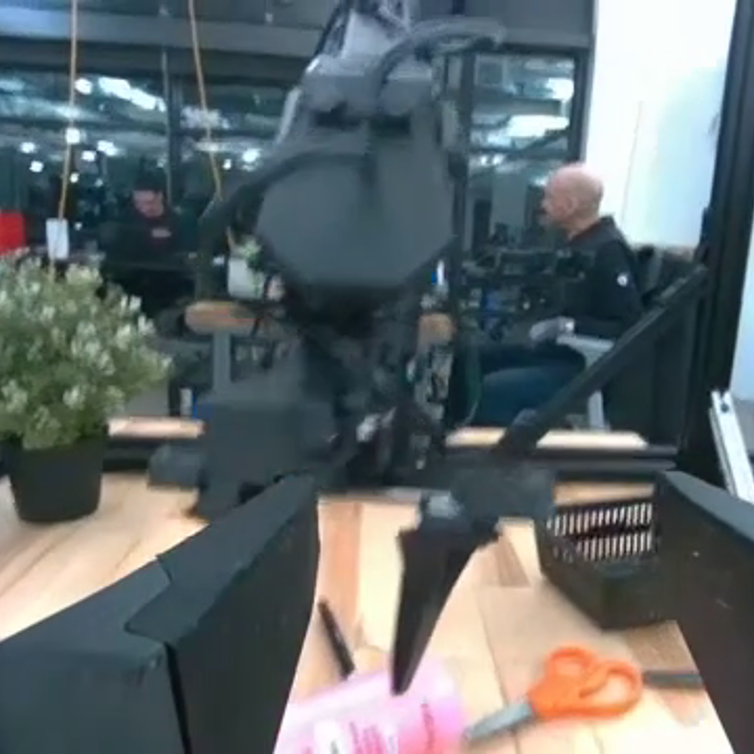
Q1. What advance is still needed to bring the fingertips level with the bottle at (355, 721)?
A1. For the fingertips to be even with the bottle at (355, 721), the arm must advance 14.0 centimeters.

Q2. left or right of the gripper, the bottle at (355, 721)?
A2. From the hand's current position, the bottle at (355, 721) is to the left.

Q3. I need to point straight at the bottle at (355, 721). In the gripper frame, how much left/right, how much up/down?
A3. To center the bottle at (355, 721) on the tool axis, the gripper moves 4.8 centimeters left and 19.4 centimeters down.

